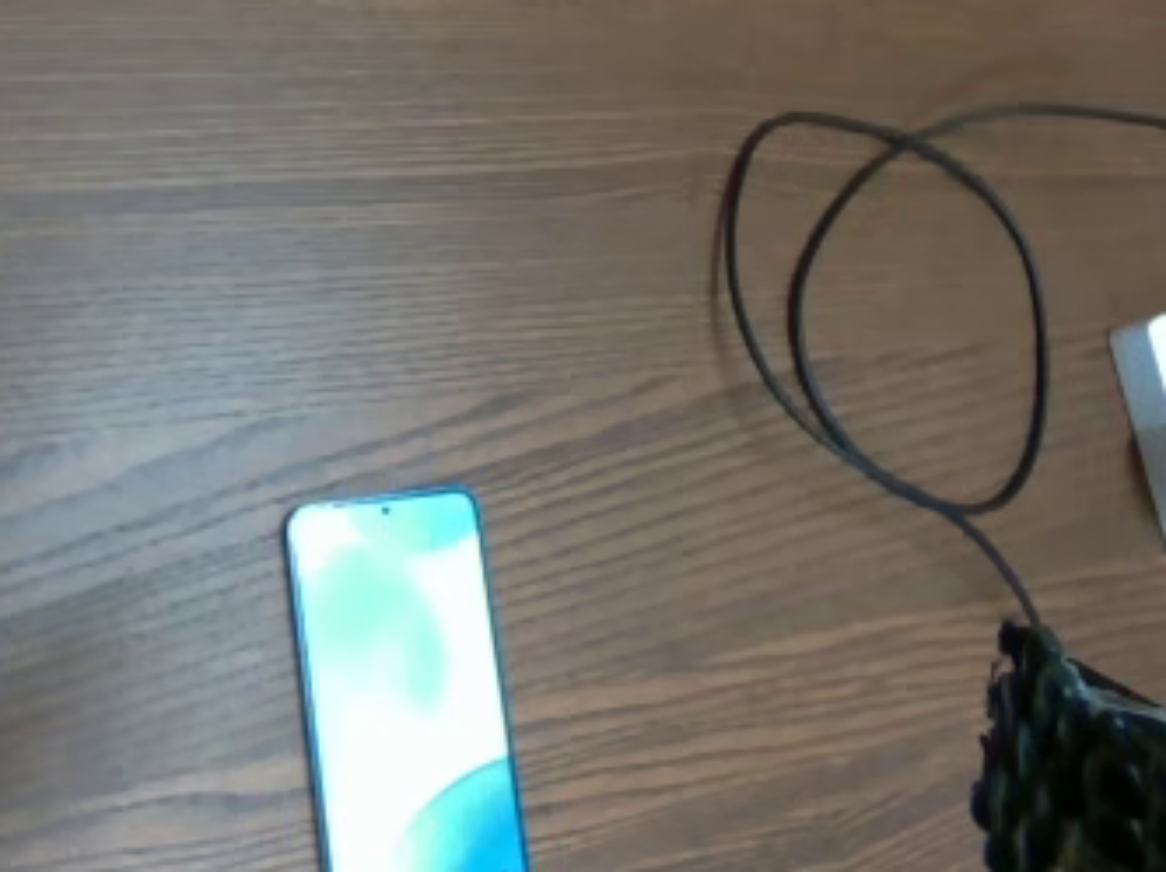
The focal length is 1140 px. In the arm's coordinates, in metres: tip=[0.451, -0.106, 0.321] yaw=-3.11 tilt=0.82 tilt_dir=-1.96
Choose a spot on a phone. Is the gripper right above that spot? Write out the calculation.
Phone: pixel (425, 845)
Spot straight below the gripper: (72, 640)
Offset right in the picture ~ 0.127 m
Offset up in the picture ~ -0.070 m
Picture right, in the arm's axes = (cos(yaw), sin(yaw)) = (cos(-3.11), sin(-3.11)) = (-1.000, -0.032)
Picture up, in the arm's axes = (-sin(yaw), cos(yaw)) = (0.032, -1.000)
Move = offset right * picture right + offset up * picture up = 0.127 * (-1.000, -0.032) + (-0.070) * (0.032, -1.000) = (-0.129, 0.066) m
New position = tip + move = (0.451, -0.106) + (-0.129, 0.066) = (0.322, -0.040) m
Length of the move = sqrt((-0.129)**2 + 0.066**2) = 0.145 m
Lined up (within 0.02 m)? 0.145 >= 0.02, so no
